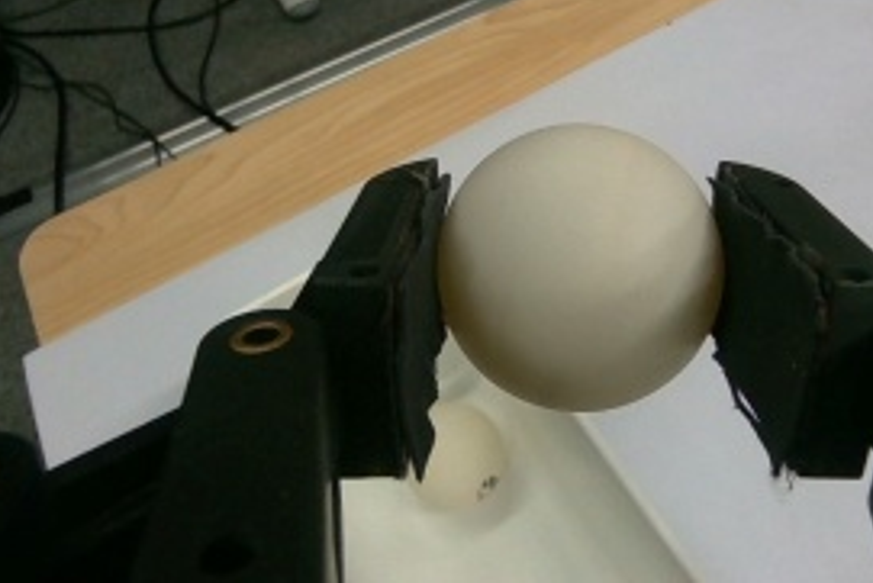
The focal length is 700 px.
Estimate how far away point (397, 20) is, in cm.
139.2
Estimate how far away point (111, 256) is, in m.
0.389
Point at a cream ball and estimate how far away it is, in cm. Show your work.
Pixel: (578, 265)
Edge pixels: (442, 267), (723, 267)
Apparent size = 723 - 442 = 281 px
True size ≈ 3.7 cm
Depth = focal length * true size / apparent size = 700 * 3.7 / 281 = 9.2 cm
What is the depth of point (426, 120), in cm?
43.5
